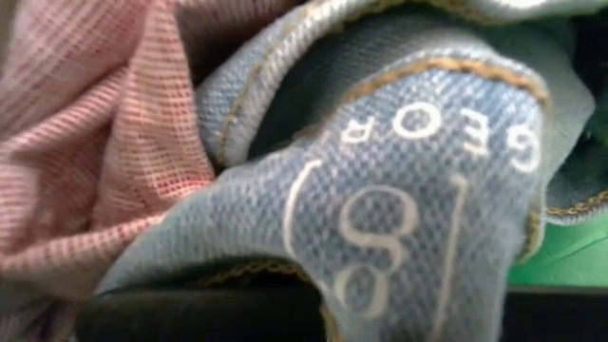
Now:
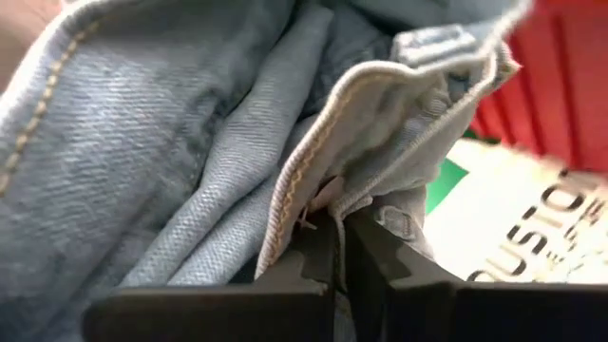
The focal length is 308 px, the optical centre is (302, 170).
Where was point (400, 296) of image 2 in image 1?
on the gripper
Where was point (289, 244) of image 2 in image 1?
on the gripper
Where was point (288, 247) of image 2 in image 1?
on the gripper
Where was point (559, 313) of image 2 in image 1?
on the gripper
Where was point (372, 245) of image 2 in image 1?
on the gripper
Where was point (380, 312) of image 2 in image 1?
on the gripper
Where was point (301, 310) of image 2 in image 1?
on the gripper
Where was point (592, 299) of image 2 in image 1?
on the gripper
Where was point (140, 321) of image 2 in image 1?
on the gripper
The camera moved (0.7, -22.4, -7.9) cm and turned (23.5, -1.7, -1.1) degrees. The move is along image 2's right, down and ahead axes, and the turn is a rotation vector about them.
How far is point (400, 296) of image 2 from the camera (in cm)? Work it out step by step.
Same point in image 1: it moves with the camera, so can't triangulate
Depth ≈ 5.4 cm
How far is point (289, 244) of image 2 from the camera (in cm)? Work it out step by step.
Same point in image 1: it moves with the camera, so can't triangulate
Depth ≈ 7.4 cm
